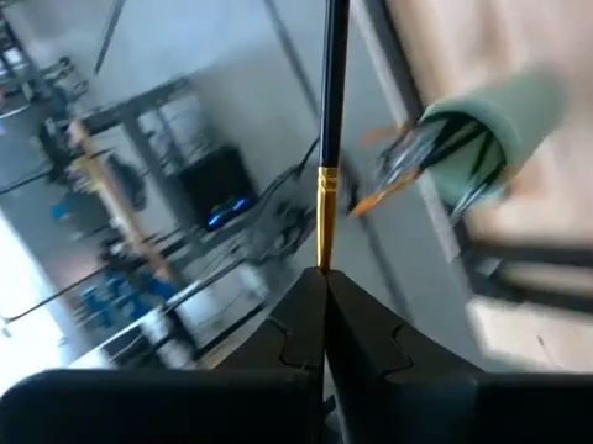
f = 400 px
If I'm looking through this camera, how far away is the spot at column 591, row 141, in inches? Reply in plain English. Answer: The estimated depth of the spot at column 591, row 141 from the camera is 12.7in.
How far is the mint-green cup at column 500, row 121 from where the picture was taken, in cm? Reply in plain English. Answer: The estimated depth of the mint-green cup at column 500, row 121 from the camera is 26.4cm.
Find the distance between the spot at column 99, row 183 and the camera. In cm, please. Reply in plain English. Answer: In camera coordinates, the spot at column 99, row 183 has a depth of 283.3cm.
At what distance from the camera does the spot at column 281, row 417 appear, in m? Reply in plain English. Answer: The spot at column 281, row 417 is at a depth of 0.035m.
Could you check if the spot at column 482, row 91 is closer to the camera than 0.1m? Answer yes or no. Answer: No.
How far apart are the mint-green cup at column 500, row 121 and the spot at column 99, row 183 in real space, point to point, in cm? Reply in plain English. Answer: The Euclidean distance from the mint-green cup at column 500, row 121 to the spot at column 99, row 183 measures 300.8cm.
